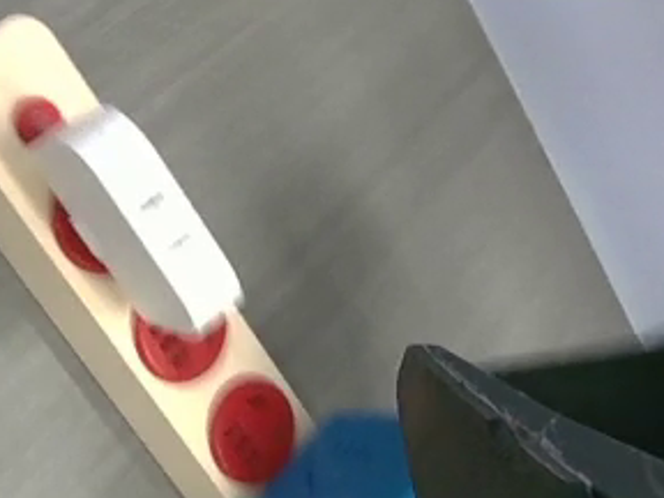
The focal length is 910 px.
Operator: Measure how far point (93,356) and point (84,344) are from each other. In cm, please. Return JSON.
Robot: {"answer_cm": 0.5}
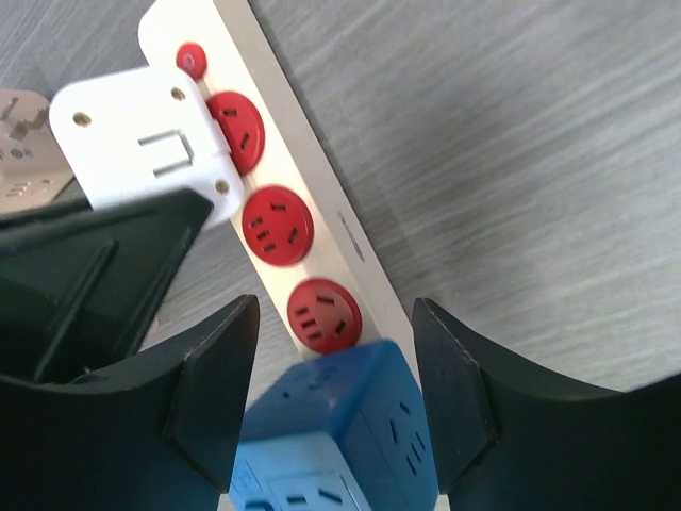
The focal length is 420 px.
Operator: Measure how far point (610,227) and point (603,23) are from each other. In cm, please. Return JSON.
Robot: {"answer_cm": 7.1}
